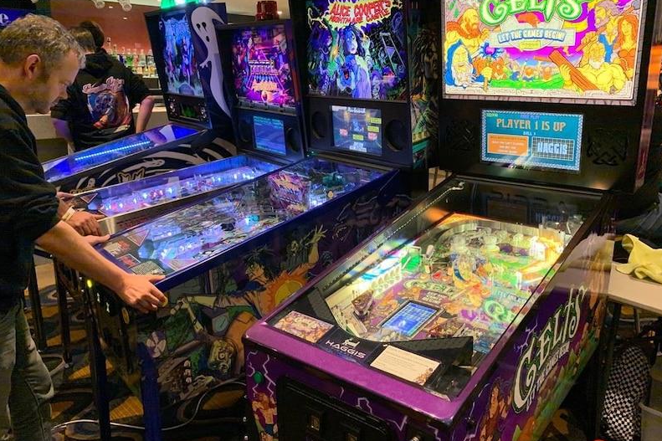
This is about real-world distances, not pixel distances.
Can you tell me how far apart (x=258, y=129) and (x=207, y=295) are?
1.49 metres

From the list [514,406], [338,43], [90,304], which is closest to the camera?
[514,406]

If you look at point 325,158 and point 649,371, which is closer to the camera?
point 649,371

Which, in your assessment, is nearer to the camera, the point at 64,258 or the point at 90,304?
the point at 64,258

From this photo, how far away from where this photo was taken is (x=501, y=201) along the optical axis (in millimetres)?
2047

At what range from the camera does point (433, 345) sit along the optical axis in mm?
1235

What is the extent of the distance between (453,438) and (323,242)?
1224 millimetres

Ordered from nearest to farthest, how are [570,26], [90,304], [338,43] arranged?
[570,26] → [90,304] → [338,43]

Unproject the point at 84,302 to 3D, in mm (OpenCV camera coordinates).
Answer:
(-924, 307, 1993)

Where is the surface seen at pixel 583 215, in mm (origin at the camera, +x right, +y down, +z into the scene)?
(870, -17, 1833)

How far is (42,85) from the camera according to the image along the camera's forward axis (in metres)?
1.59

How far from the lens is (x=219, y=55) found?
10.1ft

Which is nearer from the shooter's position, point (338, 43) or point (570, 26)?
point (570, 26)

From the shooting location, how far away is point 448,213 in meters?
2.08

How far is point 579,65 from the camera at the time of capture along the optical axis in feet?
5.45

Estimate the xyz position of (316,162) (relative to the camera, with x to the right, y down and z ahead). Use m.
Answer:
(-0.07, -0.29, 2.66)

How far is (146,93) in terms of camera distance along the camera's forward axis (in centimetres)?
390

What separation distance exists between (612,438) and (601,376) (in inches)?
13.1

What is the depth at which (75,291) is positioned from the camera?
7.17 ft

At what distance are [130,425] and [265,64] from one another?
1.86 metres

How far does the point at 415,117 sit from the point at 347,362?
122 centimetres

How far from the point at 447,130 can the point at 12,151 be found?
1.46 m

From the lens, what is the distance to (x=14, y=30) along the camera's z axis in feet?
5.04
